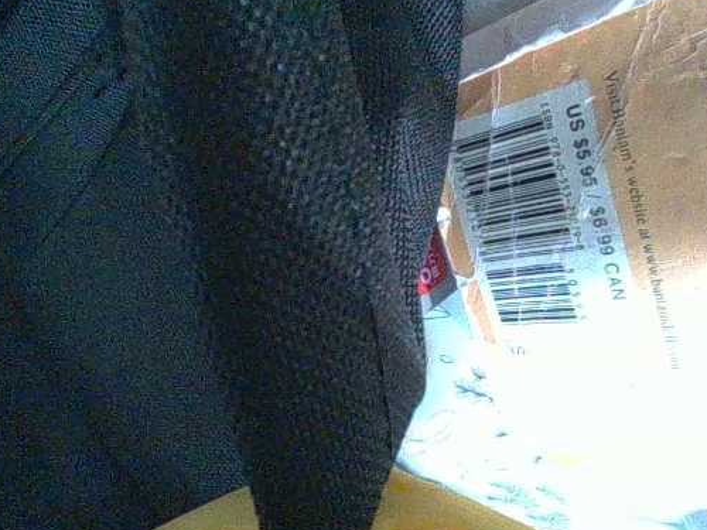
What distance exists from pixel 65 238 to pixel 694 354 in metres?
0.171

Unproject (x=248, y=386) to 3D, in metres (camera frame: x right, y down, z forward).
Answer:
(-0.012, 0.014, 0.061)

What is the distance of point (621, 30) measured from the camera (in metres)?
0.089

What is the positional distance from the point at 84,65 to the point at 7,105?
35 mm

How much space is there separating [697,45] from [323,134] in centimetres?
6.2

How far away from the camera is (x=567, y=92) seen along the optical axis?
97 millimetres

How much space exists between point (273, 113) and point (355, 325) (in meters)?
0.026

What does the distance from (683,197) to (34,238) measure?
18.4 centimetres

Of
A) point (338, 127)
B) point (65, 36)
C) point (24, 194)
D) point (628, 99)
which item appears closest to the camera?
point (338, 127)

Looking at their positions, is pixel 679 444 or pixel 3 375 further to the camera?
pixel 3 375

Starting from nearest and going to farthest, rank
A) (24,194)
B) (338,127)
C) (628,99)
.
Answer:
(338,127) → (628,99) → (24,194)

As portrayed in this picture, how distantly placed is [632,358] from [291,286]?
0.080 meters

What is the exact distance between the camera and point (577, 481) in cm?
15.3

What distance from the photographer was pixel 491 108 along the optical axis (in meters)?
0.106

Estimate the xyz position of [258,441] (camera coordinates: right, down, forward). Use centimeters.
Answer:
(-1.1, 2.0, 6.3)

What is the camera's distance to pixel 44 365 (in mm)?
185

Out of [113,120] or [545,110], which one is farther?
[113,120]

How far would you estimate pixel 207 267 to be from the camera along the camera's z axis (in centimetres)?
6.0

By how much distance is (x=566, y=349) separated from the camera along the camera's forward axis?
4.64 inches

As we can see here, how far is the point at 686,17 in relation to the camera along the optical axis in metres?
0.084

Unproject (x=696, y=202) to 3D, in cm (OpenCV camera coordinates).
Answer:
(5.6, -1.0, 9.3)

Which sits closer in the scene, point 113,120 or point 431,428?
point 113,120

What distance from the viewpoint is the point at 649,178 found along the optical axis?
0.313 feet
